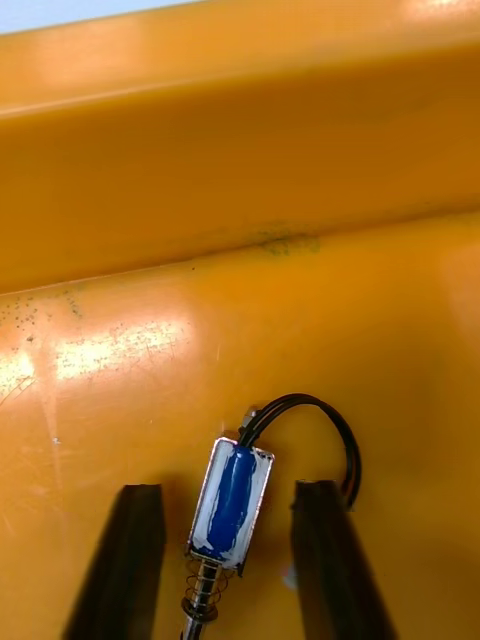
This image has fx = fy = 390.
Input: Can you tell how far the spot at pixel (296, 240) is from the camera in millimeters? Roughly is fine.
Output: about 121 mm
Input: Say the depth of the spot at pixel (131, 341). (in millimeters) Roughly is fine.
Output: about 117 mm
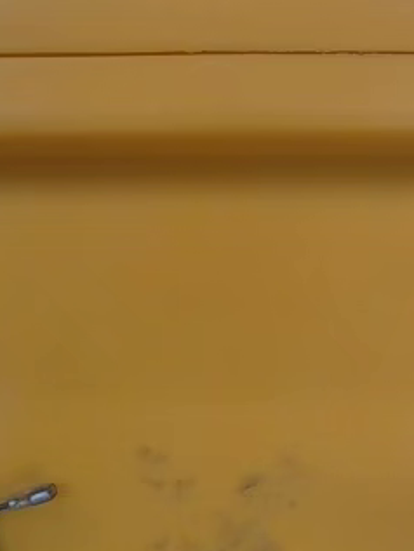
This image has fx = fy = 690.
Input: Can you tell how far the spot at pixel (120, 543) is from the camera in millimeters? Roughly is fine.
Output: about 237 mm
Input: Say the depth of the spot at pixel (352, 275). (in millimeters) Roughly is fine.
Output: about 221 mm
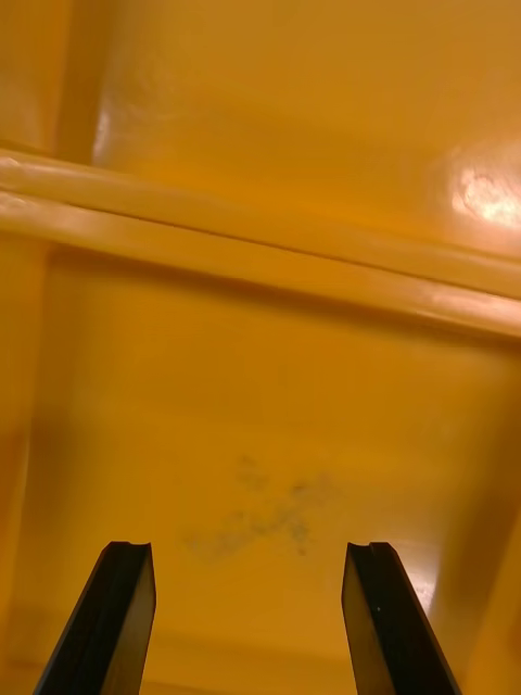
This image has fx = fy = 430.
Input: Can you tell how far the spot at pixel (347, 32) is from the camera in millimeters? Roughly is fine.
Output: about 214 mm
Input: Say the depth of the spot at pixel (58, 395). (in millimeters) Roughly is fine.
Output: about 244 mm
